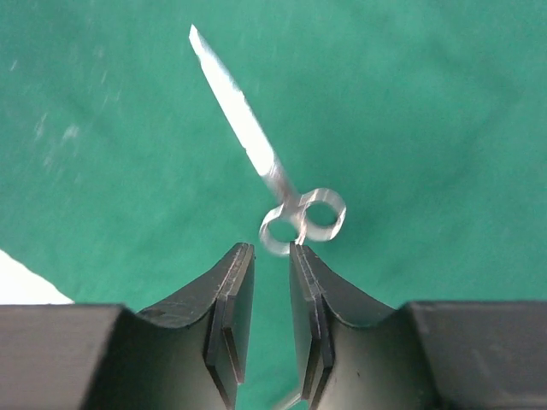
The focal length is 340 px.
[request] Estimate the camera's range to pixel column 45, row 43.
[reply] Pixel column 45, row 43 sits about 18.3 cm away.
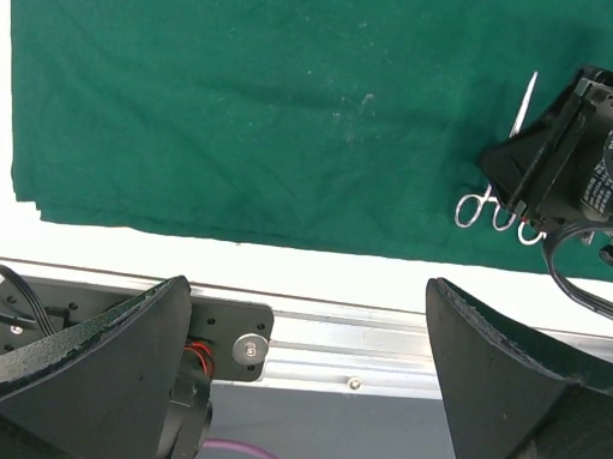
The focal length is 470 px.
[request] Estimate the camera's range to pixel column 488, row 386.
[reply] Pixel column 488, row 386 sits about 9.1 cm away.
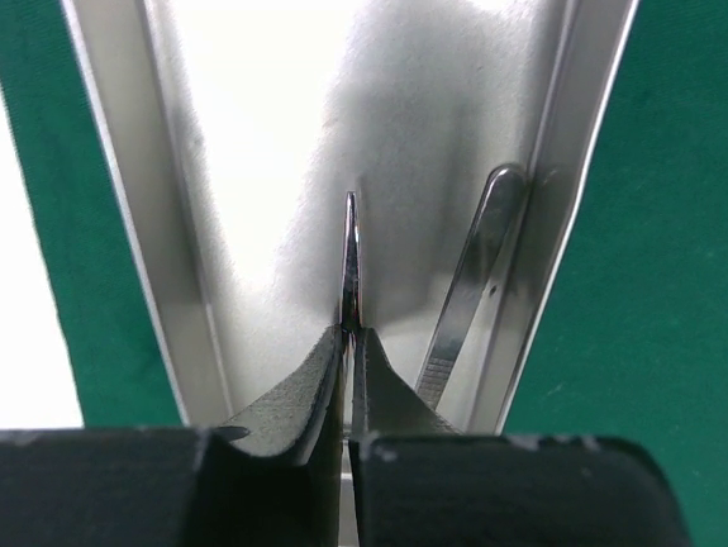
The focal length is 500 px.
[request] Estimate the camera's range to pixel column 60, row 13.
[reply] Pixel column 60, row 13 sits about 10.3 cm away.
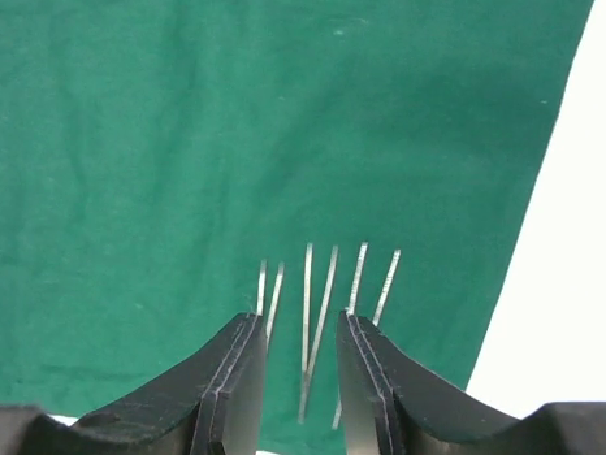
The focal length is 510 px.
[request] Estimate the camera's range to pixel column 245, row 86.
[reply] Pixel column 245, row 86 sits about 28.7 cm away.
